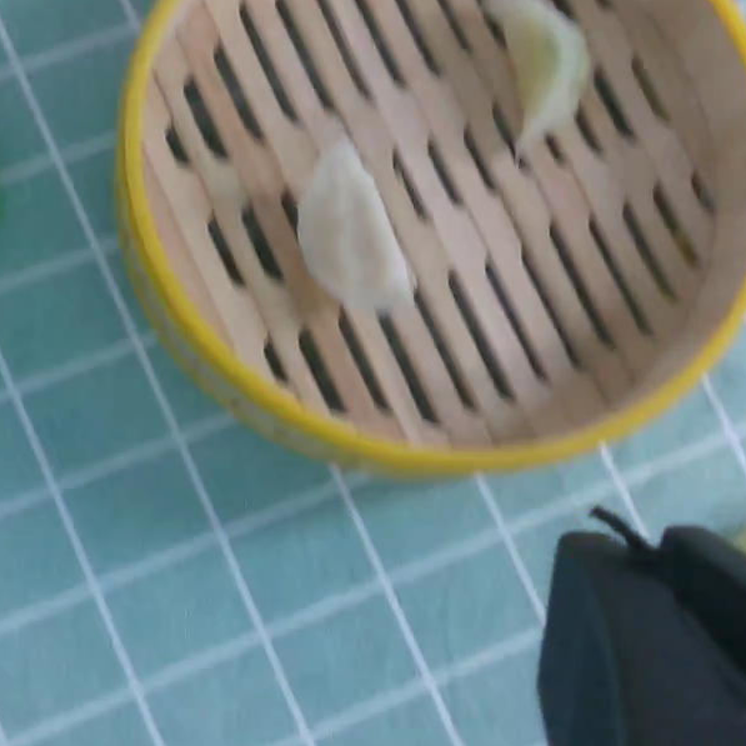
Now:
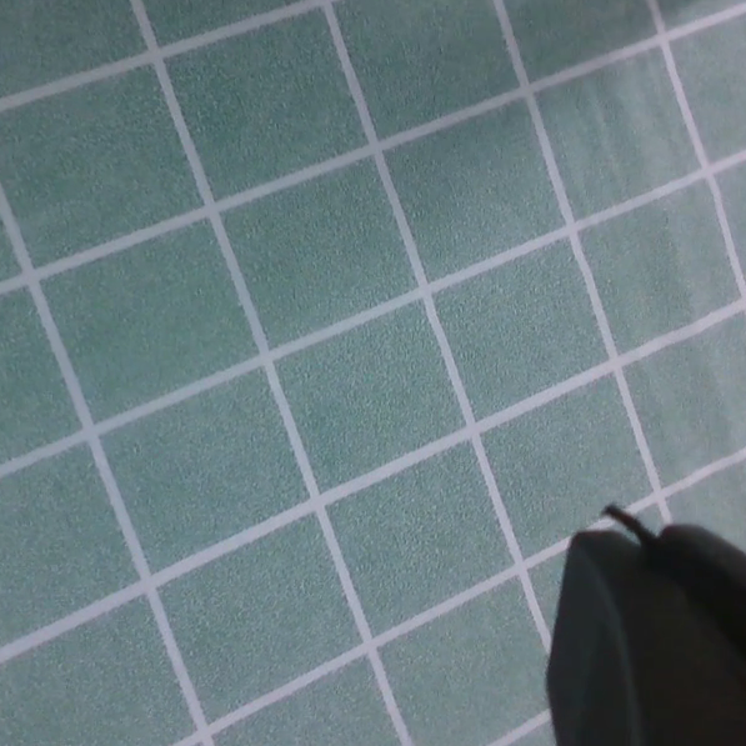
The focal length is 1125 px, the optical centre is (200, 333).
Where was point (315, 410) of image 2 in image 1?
out of view
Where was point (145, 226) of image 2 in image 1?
out of view
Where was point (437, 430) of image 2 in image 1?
out of view
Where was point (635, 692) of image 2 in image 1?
on the gripper
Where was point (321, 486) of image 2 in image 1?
out of view
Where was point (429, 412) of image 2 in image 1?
out of view
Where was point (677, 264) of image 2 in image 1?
out of view
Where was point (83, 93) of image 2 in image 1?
out of view
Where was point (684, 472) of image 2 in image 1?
out of view
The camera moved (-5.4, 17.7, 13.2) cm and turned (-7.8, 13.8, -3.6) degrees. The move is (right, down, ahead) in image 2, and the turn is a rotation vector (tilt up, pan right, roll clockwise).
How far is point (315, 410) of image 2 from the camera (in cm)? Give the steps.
Same point in image 1: out of view, so can't triangulate
Estimated depth ~ 29.0 cm
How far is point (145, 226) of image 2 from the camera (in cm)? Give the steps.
Same point in image 1: out of view, so can't triangulate
Estimated depth ~ 27.7 cm
